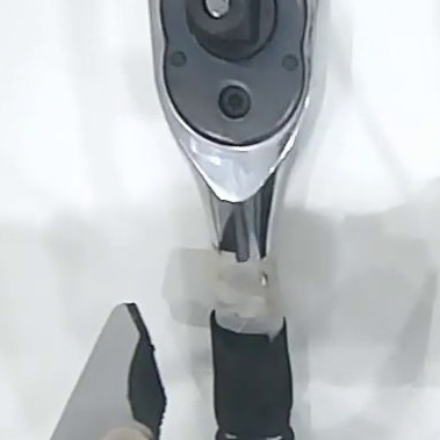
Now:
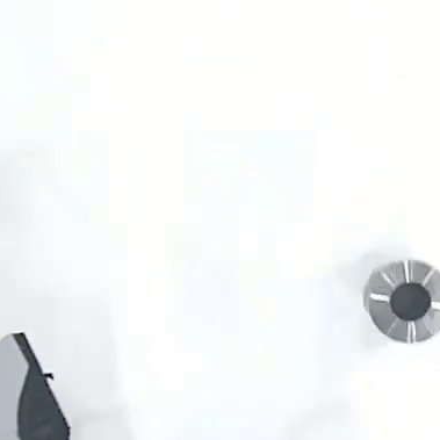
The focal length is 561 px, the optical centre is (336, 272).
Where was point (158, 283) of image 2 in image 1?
out of view
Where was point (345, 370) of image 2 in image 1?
[412, 154]
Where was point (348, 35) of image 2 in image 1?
out of view
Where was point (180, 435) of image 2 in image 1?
[44, 275]
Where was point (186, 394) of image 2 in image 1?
[42, 190]
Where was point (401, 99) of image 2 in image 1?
out of view
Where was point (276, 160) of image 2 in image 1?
out of view
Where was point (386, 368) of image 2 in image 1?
out of view
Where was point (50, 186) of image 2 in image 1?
out of view
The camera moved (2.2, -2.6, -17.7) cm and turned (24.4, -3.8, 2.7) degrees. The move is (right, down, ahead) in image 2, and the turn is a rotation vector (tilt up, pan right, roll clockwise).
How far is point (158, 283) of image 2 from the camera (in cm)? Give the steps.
In image 1: out of view, so can't triangulate
Depth: about 30.5 cm
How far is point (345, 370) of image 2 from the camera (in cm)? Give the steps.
In image 1: (412, 154)
Lens distortion: small
Without the rotation = (412, 154) rotated by (-24.4, 3.8, -2.7) degrees = (451, 392)
Parallax in x = 451 - 345 = 106 px
Pixels from centre = 451 - 336 = 115 px
Depth = (focal length * move right - pixels from centre * move ahead) / parallax = (561 * 2.2 - 115 * (-17.7)) / 106 = (1234.2 - (-2035.5)) / 106 = 3269.7 / 106 = 30.8 cm
